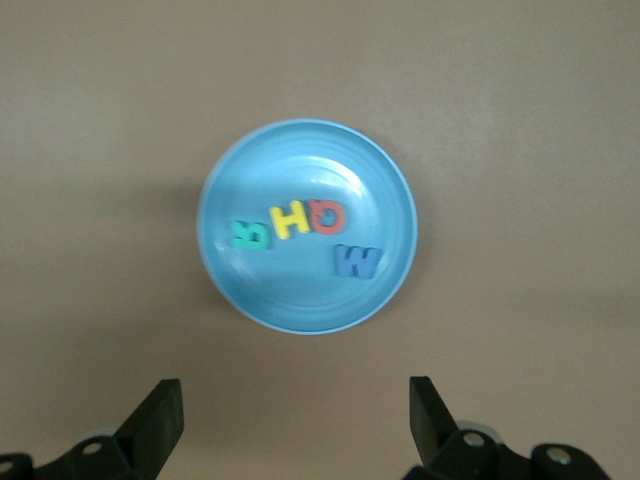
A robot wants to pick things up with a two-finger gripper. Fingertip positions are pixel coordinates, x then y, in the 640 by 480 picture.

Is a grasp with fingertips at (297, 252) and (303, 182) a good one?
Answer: Yes

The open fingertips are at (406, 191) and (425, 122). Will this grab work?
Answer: No

